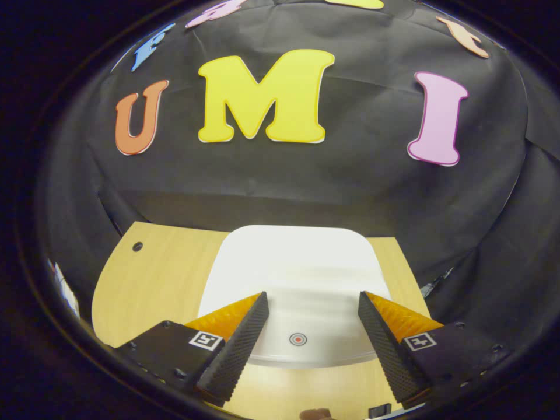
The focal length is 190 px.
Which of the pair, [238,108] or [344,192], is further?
[344,192]

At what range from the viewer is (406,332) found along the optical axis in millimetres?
64

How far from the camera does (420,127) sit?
303mm

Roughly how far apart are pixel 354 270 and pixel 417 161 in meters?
0.372

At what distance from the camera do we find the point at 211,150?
1.532ft

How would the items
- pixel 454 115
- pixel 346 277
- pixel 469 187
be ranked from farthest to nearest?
pixel 469 187
pixel 454 115
pixel 346 277

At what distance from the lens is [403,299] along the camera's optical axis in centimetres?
37.4

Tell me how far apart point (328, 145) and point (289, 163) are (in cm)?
11.2

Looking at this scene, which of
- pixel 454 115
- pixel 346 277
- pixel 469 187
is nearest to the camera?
pixel 346 277

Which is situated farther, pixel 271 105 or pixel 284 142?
pixel 284 142

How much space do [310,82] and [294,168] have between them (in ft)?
0.825

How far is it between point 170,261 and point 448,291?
1.190 meters

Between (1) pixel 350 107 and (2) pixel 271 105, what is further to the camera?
(2) pixel 271 105

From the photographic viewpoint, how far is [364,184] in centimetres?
44.2

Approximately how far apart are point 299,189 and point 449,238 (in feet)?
1.944

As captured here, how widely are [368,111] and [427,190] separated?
30.6 centimetres

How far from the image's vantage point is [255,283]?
19.2cm

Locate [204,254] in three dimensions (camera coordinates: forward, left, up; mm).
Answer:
(551, 248, -156)

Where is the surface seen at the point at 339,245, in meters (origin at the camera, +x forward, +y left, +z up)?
(0.229, -0.076, -0.052)

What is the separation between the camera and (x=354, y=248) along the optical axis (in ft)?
0.732

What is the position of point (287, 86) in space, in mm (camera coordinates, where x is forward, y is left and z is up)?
(338, 0, 317)

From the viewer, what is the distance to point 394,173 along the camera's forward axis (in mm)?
399

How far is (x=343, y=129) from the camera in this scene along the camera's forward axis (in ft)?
1.240
